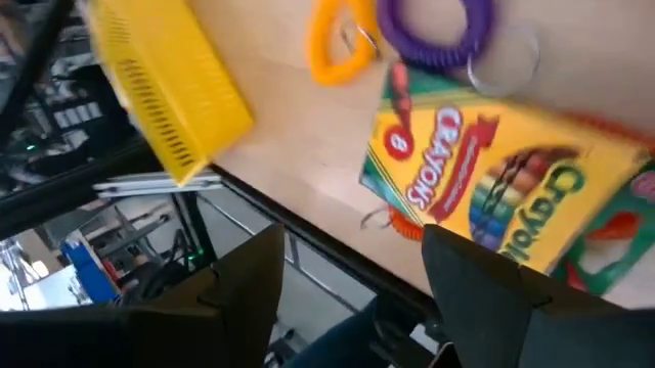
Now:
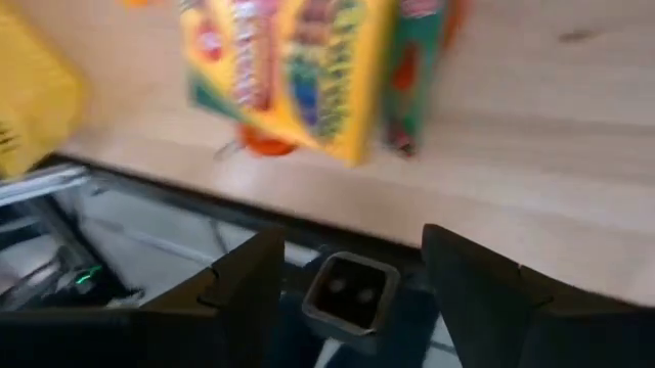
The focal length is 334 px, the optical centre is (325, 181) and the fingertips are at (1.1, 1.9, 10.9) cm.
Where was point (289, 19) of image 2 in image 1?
[496, 159]
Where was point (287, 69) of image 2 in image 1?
[480, 197]
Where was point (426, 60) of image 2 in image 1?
[647, 227]
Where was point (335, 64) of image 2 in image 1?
[530, 214]
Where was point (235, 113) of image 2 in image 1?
[400, 204]
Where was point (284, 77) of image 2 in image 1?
[472, 201]
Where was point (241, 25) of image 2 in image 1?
[438, 143]
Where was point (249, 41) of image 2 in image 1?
[441, 159]
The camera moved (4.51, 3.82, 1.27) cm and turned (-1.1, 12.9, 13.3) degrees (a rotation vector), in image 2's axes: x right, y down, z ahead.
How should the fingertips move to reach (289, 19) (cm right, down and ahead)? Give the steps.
Same point in image 1: (496, 159)
Lens distortion: small
Corrected for the turn = (496, 159) rotated by (1.1, -12.9, -13.3) degrees = (401, 127)
Disparity in x = 401 − 289 = 112 px
Pixels from centre = 401 − 325 = 76 px
Depth = (focal length × move right − pixels from centre × move ahead) / disparity = (334 × 4.51 − 76 × 1.27) / 112 = (1506.34 − 96.52) / 112 = 1409.82 / 112 = 12.6 cm
Right of the camera = (x − centre x) × depth / focal length = (289 − 325) × 12.6 / 334 = -1.4 cm
Down from the camera = (y − centre y) × depth / focal length = (19 − 181) × 12.6 / 334 = -6.1 cm
Offset = (right, down, depth) − fingertips = (-1.4, -6.1, 12.6) − (1.1, 1.9, 10.9) = (-2.5, -8.0, 1.7) cm
Between the fingers? no
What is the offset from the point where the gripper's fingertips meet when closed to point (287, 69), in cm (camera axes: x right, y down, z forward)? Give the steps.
Same point in image 1: (480, 197)
Lens distortion: small
Corrected for the turn = (480, 197) rotated by (1.1, -12.9, -13.3) degrees = (395, 165)
Disparity in x = 395 − 287 = 108 px
Pixels from centre = 395 − 325 = 70 px
Depth = (focal length × move right − pixels from centre × move ahead) / disparity = (334 × 4.51 − 70 × 1.27) / 108 = (1506.34 − 88.9) / 108 = 1417.44 / 108 = 13.1 cm
Right of the camera = (x − centre x) × depth / focal length = (287 − 325) × 13.1 / 334 = -1.5 cm
Down from the camera = (y − centre y) × depth / focal length = (69 − 181) × 13.1 / 334 = -4.4 cm
Offset = (right, down, depth) − fingertips = (-1.5, -4.4, 13.1) − (1.1, 1.9, 10.9) = (-2.6, -6.3, 2.2) cm
Between the fingers? no
